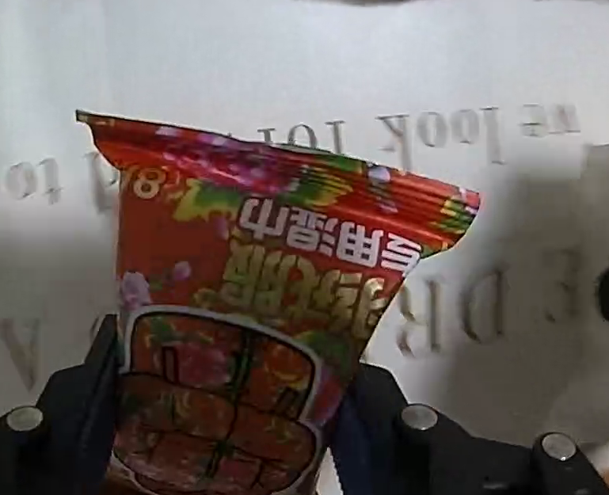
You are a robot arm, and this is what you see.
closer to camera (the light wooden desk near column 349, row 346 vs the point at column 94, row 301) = can't see any light wooden desk
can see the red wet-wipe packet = yes
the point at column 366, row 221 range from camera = 3.2 in
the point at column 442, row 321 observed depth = 6.8 in
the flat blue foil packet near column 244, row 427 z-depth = can't see any flat blue foil packet
